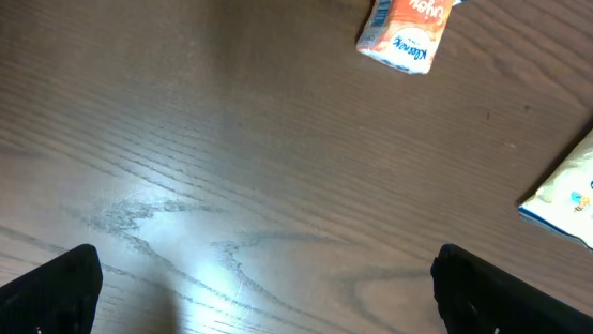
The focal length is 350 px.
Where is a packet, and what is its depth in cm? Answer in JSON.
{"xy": [400, 39], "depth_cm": 25.1}
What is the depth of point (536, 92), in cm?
31.2
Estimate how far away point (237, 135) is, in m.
0.276
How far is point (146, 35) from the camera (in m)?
0.256
